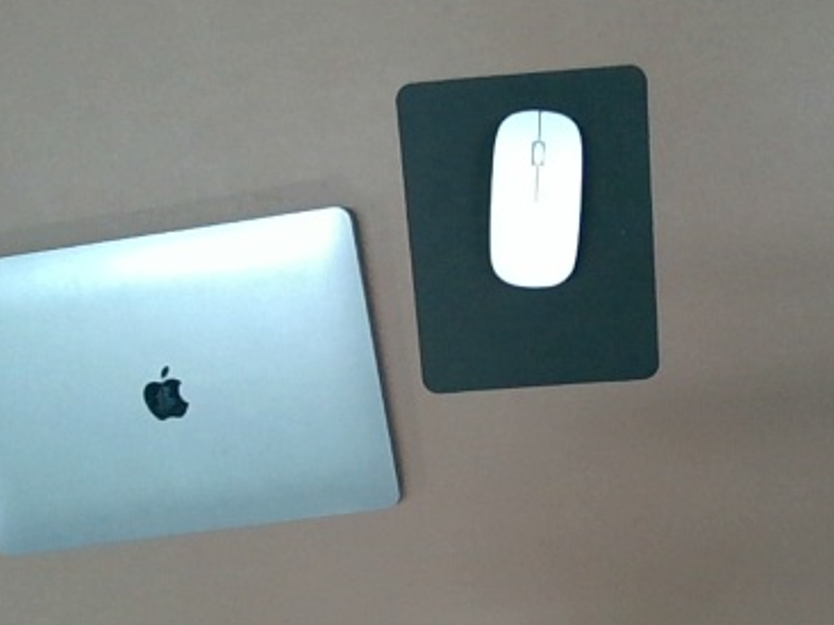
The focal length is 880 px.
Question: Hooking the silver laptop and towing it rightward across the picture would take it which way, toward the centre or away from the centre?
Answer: toward the centre

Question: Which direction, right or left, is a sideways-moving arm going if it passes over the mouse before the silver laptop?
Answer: left

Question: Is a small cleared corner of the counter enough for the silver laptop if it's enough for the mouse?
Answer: no

